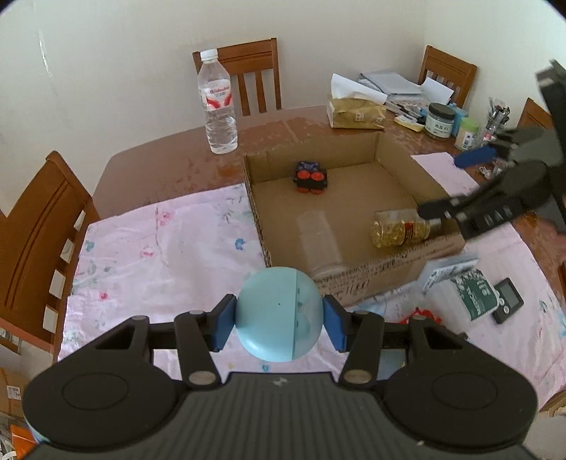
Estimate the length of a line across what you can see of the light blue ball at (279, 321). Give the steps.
True size ≈ 5.4 cm
Opposite edges: (279, 266), (279, 362)
Apparent size = 362 - 266 = 96 px
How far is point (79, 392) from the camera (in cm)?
4.2
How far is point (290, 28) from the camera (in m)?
0.951
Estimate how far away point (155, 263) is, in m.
0.344
